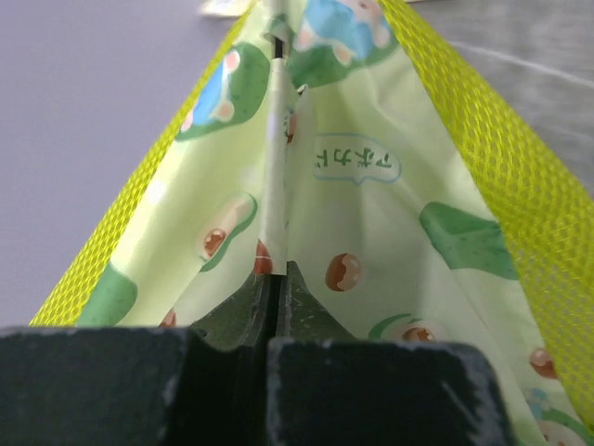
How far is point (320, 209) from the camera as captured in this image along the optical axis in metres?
0.159

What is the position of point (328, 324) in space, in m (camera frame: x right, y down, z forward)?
(0.007, 0.023, 0.083)

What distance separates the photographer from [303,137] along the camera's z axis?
5.73 inches

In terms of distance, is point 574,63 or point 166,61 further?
point 166,61

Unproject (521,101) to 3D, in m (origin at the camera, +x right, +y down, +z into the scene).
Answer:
(0.207, -0.113, 0.329)

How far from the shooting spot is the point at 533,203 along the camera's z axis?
0.475 ft

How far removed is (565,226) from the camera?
0.476 ft

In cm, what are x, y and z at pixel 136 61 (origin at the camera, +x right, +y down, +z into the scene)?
(-18.6, -19.1, 42.2)

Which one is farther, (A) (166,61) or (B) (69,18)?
(A) (166,61)

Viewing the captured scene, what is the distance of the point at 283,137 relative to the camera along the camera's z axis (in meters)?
0.124

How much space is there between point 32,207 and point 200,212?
0.307 m

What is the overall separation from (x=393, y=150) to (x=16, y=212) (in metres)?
0.373

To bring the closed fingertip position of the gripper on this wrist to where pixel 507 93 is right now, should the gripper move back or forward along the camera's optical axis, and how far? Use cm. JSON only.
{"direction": "forward", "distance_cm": 18.6}

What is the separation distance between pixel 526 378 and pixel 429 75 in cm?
13.3

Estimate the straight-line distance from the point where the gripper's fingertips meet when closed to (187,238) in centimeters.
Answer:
4.3

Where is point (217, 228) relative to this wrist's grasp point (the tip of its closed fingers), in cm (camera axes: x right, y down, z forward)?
(-2.8, -1.6, 0.8)

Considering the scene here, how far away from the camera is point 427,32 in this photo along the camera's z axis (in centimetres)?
13.5

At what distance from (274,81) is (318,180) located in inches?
1.90

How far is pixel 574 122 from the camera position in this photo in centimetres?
30.7

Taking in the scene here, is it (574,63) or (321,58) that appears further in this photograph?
(574,63)

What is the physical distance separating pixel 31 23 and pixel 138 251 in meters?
0.325

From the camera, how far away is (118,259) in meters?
0.150

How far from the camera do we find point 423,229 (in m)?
0.161

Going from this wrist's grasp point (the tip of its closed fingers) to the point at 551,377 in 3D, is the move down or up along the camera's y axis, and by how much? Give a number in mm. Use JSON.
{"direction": "down", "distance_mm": 47}

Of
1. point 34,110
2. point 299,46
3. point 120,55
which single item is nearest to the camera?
point 299,46

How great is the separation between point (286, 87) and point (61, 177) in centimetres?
35.0

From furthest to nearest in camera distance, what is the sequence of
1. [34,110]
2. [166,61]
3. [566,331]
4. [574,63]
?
[166,61] → [34,110] → [574,63] → [566,331]
